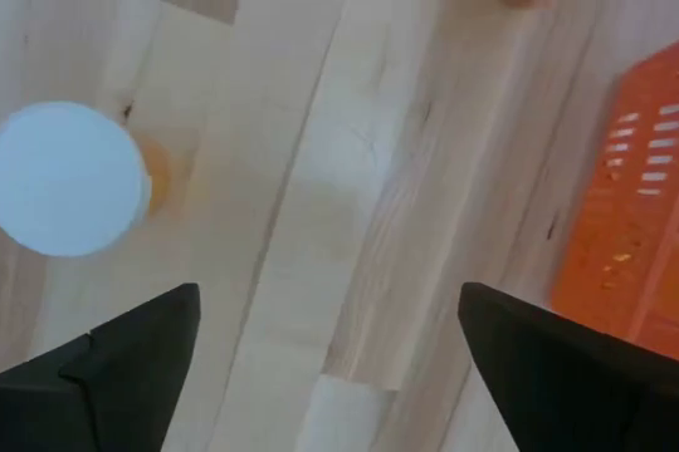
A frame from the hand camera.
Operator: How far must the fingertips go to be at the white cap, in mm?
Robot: Close to 83 millimetres.
